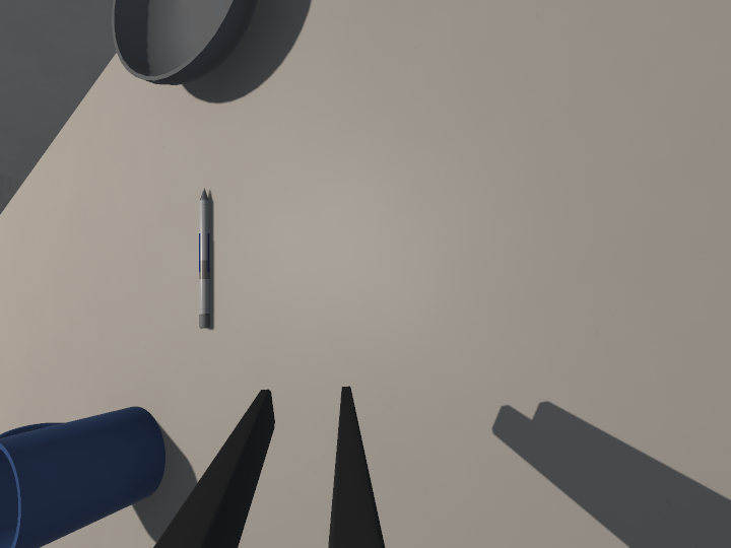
camera to the mug @ (75, 473) distance pls
I need it in cm. 24.1
what depth is the pen @ (204, 261) at
I need it in cm. 27.8
Which has the lower depth value, the surface at (78, 209) or the surface at (447, 357)? surface at (447, 357)
How far does the surface at (563, 41) lie from the point of view of this shot (cm)? 18.3
